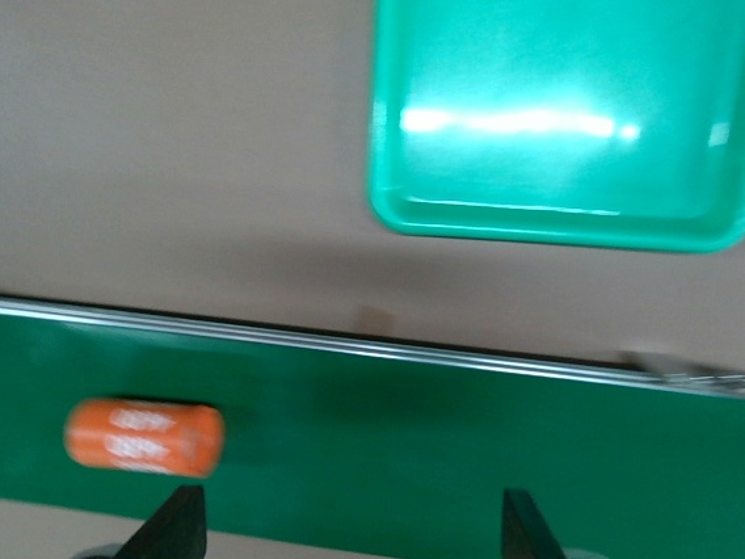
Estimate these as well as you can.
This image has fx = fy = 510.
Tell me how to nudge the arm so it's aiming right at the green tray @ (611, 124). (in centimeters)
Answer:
right: 16.1 cm / up: 16.8 cm
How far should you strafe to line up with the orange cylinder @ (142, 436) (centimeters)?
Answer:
left: 14.9 cm
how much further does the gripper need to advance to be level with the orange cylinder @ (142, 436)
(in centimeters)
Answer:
16.1 cm
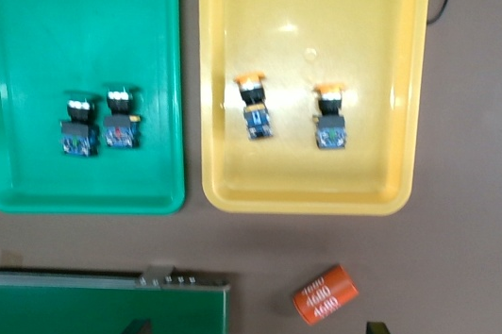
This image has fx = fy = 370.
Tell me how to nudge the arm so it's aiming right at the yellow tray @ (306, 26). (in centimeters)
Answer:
right: 3.8 cm / up: 23.5 cm
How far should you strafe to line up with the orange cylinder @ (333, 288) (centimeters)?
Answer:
right: 7.6 cm
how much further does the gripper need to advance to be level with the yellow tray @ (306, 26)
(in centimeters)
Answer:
31.2 cm
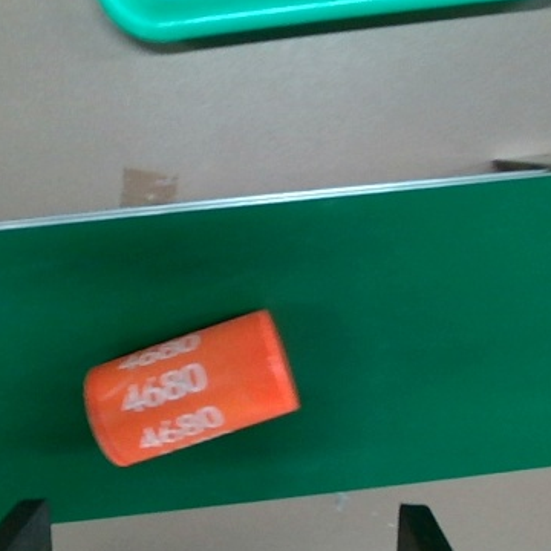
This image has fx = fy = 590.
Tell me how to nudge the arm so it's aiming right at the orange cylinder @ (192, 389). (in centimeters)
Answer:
left: 1.9 cm / up: 1.6 cm
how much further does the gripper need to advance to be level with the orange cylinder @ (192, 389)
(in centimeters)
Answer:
7.8 cm
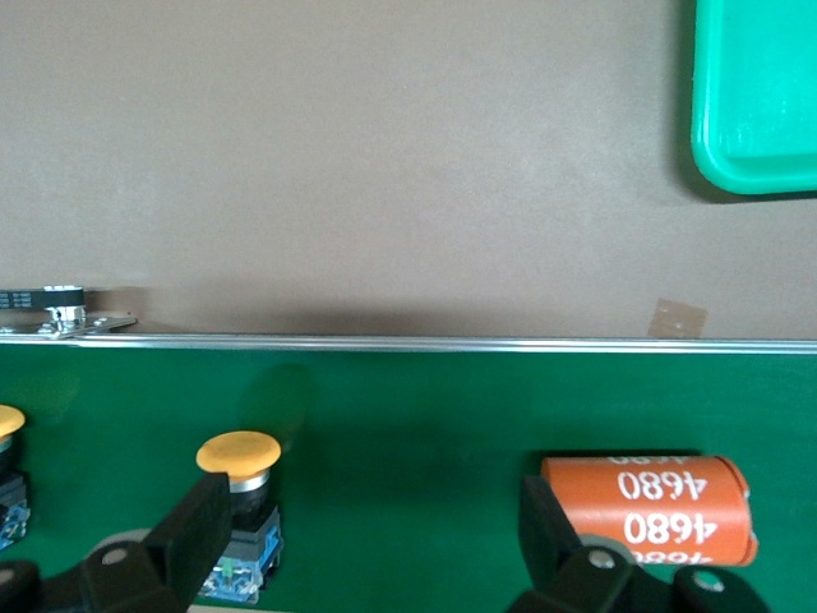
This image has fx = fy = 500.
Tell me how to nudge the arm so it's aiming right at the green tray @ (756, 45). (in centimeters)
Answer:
right: 19.8 cm / up: 18.9 cm
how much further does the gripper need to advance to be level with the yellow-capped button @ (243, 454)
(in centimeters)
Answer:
7.0 cm
